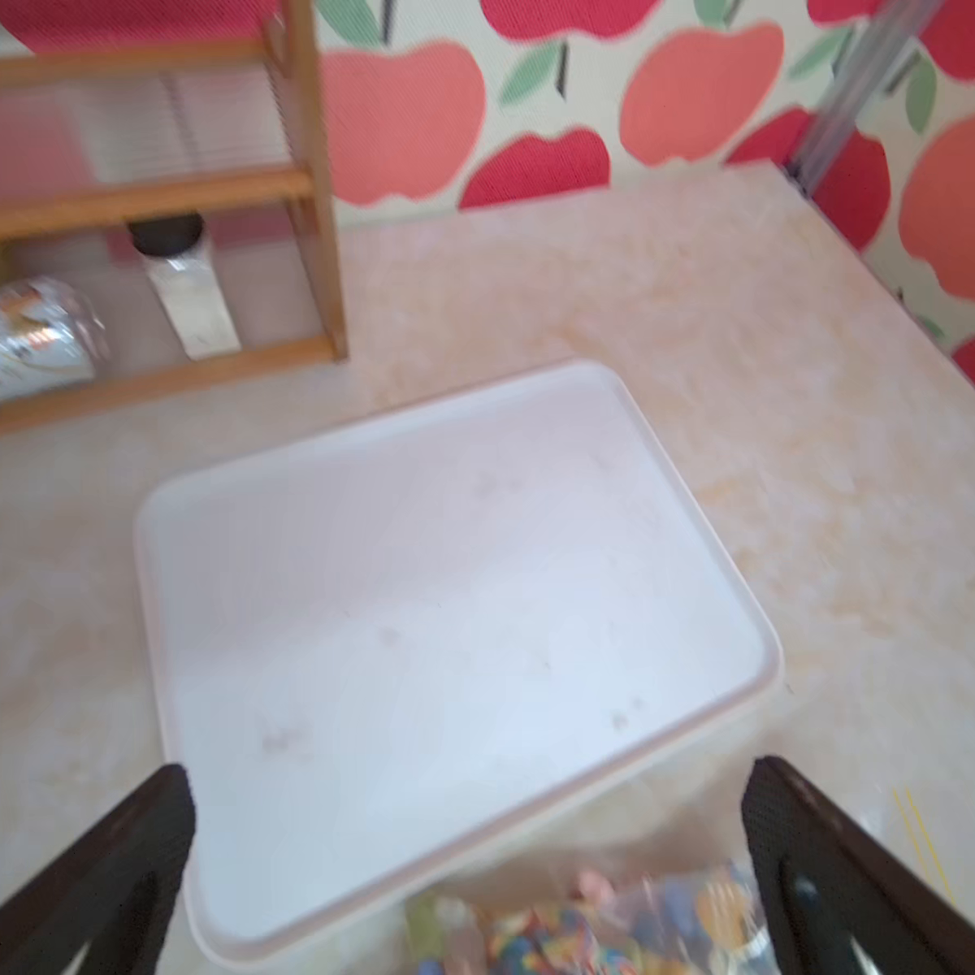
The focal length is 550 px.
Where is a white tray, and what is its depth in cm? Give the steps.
Position in the image: (451, 607)
Opposite edges: (165, 745), (693, 501)
Span in pixels = √((693 − 165)² + (745 − 501)²) = 582 px
True span ≈ 38.3 cm
Distance = focal length × true span / span in pixels = 550 × 38.3 / 582 = 36.2 cm
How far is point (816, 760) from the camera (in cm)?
34.6
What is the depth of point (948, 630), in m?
0.399
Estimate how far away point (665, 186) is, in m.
0.610
